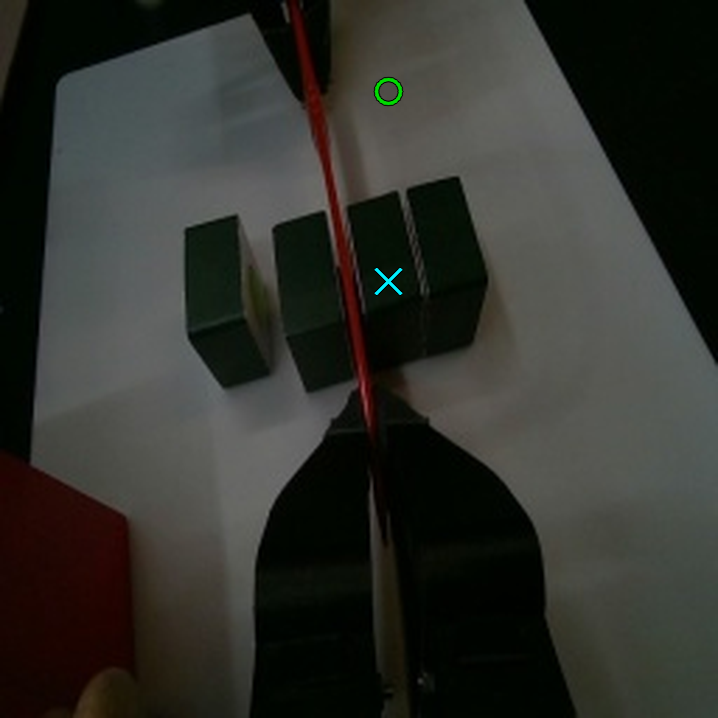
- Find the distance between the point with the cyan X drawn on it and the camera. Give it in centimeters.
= 14.4
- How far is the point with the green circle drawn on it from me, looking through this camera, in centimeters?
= 23.0
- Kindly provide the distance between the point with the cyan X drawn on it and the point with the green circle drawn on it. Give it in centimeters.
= 12.3
